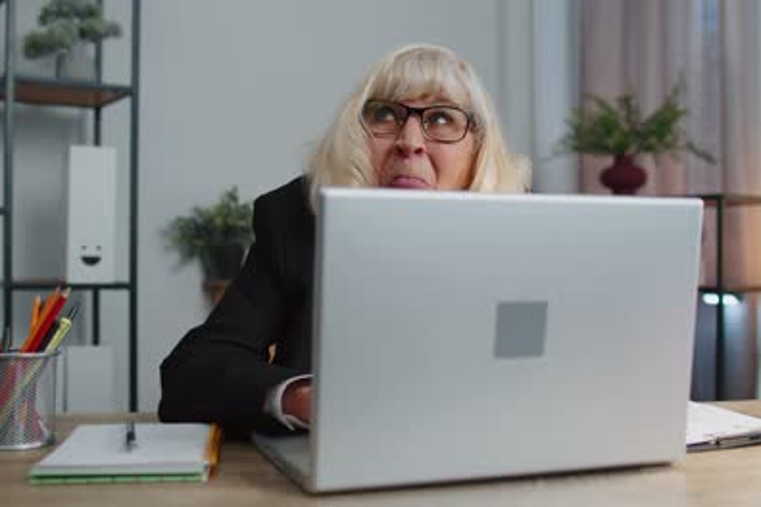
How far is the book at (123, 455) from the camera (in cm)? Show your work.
Opposite edges: (32, 466), (217, 463)
True span across the line of sight ~ 16.5 cm
Span in pixels = sqrt((217 - 32)**2 + (466 - 463)**2) = 185 px
Focal length ~ 1000 px
Distance = focal length * true span / span in pixels = 1000 * 16.5 / 185 = 89.2 cm
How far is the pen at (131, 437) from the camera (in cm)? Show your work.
Opposite edges: (131, 420), (131, 450)
True span across the line of sight ~ 2.9 cm
Span in pixels = 450 - 420 = 30 px
Distance = focal length * true span / span in pixels = 1000 * 2.9 / 30 = 96.7 cm
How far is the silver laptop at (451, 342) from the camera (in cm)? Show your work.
Opposite edges: (255, 436), (687, 436)
True span across the line of sight ~ 35.0 cm
Span in pixels = 687 - 255 = 432 px
Distance = focal length * true span / span in pixels = 1000 * 35.0 / 432 = 81.0 cm
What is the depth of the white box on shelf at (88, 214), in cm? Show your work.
Opposite edges: (93, 145), (90, 283)
True span across the line of sight ~ 39.5 cm
Span in pixels = sqrt((93 - 90)**2 + (283 - 145)**2) = 138 px
Distance = focal length * true span / span in pixels = 1000 * 39.5 / 138 = 286.2 cm
